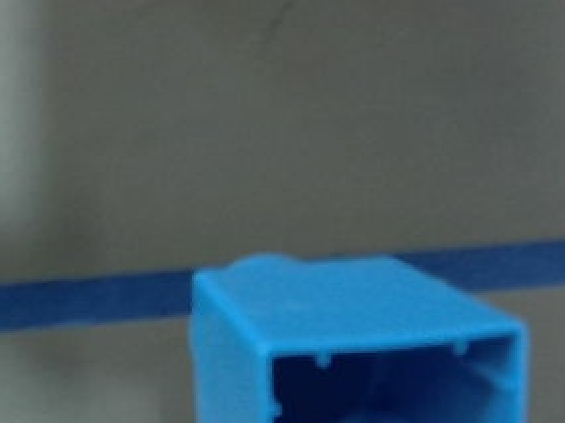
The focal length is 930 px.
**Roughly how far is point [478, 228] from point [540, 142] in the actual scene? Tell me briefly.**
2.1 cm or so.

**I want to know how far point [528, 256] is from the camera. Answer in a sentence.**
That's 19.9 cm.

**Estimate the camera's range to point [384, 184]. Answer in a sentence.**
Point [384, 184] sits about 18.8 cm away.

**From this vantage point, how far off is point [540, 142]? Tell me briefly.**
Around 19.3 cm.

